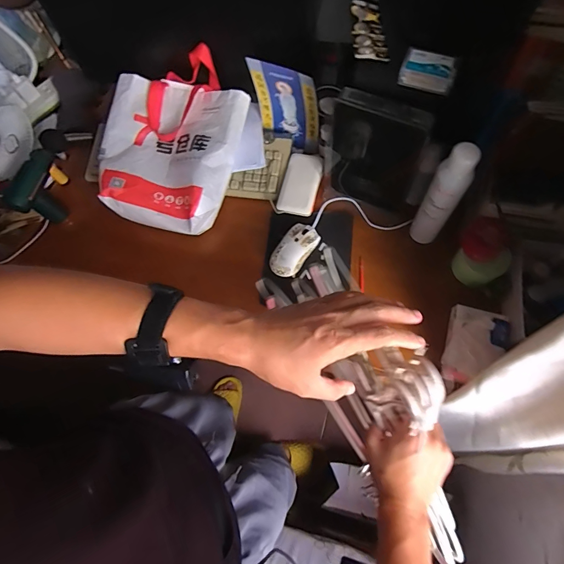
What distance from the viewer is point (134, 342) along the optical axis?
32.3 centimetres

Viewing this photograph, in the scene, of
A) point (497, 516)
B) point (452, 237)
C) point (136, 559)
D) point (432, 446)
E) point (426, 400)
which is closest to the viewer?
point (136, 559)

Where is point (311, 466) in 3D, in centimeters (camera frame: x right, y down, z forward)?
(10.3, 62.9, 122.2)

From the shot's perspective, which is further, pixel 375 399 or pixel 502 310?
pixel 502 310

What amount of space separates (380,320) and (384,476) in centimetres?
18.8

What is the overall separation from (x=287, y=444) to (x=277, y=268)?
0.803 m

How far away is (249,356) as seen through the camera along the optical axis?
326 mm

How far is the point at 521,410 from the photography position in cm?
50.2

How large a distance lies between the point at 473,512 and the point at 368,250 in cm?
72.8

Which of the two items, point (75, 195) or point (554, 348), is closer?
point (554, 348)

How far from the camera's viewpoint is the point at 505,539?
2.455ft

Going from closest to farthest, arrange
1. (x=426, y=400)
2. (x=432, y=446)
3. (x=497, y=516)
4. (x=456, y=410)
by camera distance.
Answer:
1. (x=426, y=400)
2. (x=432, y=446)
3. (x=456, y=410)
4. (x=497, y=516)

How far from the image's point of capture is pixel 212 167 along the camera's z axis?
28.69 inches

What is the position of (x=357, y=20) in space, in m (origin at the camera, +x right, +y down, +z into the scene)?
(0.131, -0.453, 0.606)

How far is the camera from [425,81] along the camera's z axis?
547 mm

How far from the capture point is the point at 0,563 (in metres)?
0.215

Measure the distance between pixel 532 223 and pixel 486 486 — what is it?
0.672 meters

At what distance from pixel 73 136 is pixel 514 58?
938 mm

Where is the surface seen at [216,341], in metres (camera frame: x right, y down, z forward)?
(-0.058, 0.053, 0.324)

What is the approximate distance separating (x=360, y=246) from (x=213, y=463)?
0.480 m

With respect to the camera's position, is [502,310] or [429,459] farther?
[502,310]

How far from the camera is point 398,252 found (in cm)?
73.4

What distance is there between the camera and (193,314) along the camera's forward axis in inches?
13.04
